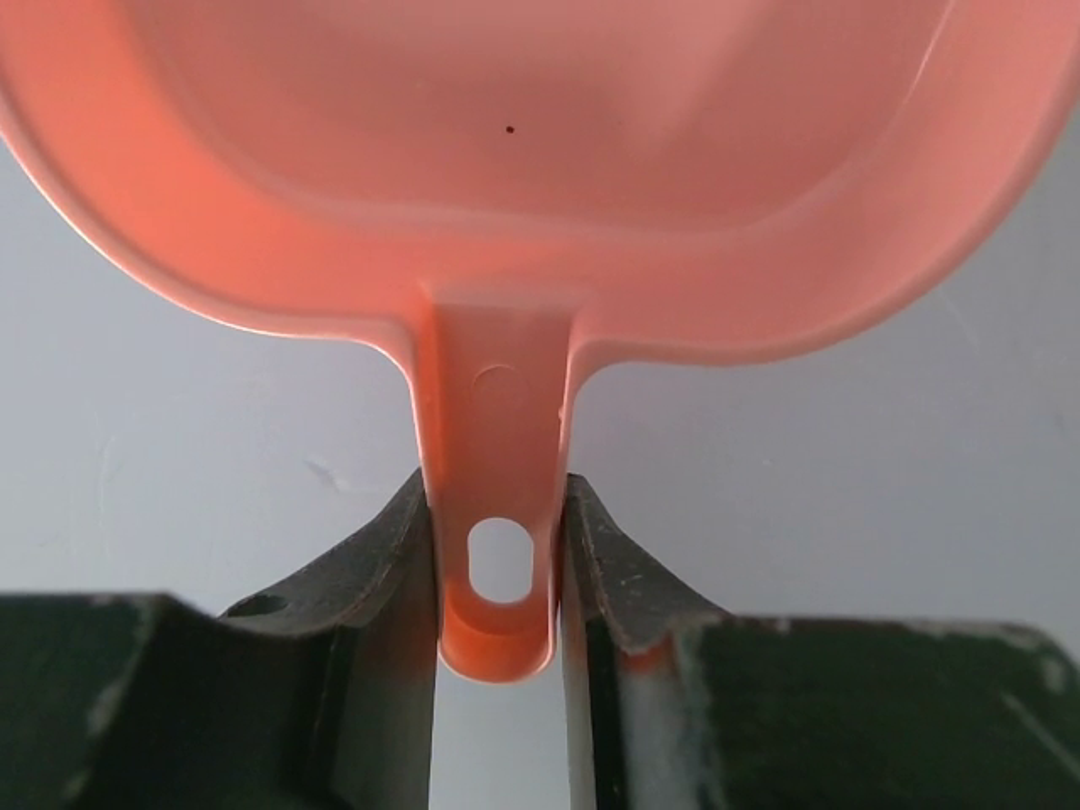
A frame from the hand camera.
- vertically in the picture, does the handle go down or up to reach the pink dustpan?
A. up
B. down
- A. up
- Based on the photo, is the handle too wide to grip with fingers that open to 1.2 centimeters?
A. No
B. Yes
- B. Yes
